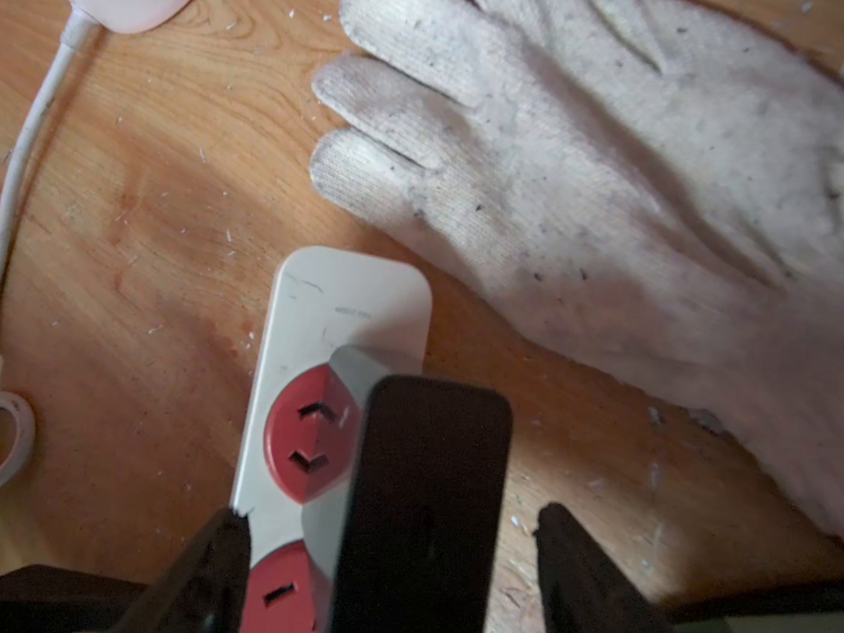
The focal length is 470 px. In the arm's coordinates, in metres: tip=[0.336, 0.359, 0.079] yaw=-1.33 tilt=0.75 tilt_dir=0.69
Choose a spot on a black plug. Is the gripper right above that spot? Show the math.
Black plug: at (416, 531)
Where the gripper would land: (392, 532)
Offset right in the image ≈ 0.012 m
Offset up in the image ≈ 0.007 m
Image right, in the arm's axes = (cos(yaw), sin(yaw)) = (cos(-1.33), sin(-1.33)) = (0.238, -0.971)
Image up, in the arm's axes = (-sin(yaw), cos(yaw)) = (0.971, 0.238)
Move = offset right × image right + offset up × image up = 0.012 × (0.238, -0.971) + 0.007 × (0.971, 0.238) = (0.010, -0.010) m
New position = tip + move = (0.336, 0.359) + (0.010, -0.010) = (0.346, 0.349) m
Length of the move = √(0.010² + (-0.010)²) = 0.014 m
Lined up (within 0.02 m)? 0.014 < 0.02, so yes
